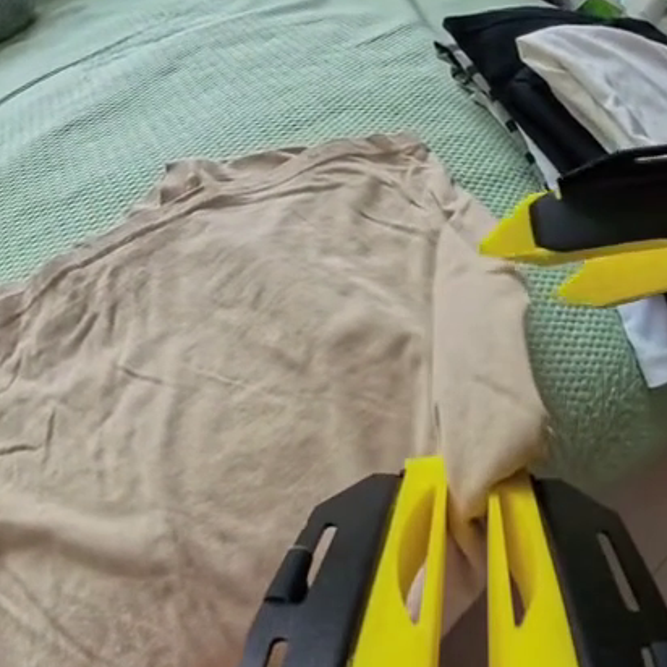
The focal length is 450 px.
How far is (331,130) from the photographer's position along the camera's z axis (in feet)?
1.477

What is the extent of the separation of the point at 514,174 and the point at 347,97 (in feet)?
0.646

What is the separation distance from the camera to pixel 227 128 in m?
0.449

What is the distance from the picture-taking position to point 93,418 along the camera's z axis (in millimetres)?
284

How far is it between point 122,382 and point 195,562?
130mm

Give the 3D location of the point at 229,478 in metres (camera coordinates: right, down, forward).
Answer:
(-0.062, 0.078, 0.254)

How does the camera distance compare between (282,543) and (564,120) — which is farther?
(564,120)

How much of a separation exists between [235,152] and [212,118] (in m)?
0.075

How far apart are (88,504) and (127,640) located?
0.082 metres

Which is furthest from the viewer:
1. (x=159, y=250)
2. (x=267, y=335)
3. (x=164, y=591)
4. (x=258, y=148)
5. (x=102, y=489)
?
(x=258, y=148)

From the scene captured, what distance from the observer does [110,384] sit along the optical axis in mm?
298

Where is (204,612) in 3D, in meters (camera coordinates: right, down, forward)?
(-0.078, 0.140, 0.214)

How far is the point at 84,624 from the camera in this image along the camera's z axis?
8.32 inches

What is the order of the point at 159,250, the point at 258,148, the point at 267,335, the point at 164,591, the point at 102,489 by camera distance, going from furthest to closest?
the point at 258,148, the point at 159,250, the point at 267,335, the point at 102,489, the point at 164,591

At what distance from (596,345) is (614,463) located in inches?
4.07

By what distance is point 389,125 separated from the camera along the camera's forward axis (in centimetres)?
45.8

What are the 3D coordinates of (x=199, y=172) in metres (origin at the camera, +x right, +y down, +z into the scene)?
(-0.122, -0.146, 0.410)

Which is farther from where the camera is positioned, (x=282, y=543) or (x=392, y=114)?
(x=392, y=114)

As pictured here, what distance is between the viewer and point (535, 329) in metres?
0.320

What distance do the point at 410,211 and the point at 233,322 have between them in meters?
0.166

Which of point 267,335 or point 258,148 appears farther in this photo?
point 258,148

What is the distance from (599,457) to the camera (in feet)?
1.011

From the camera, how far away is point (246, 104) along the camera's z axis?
18.91 inches
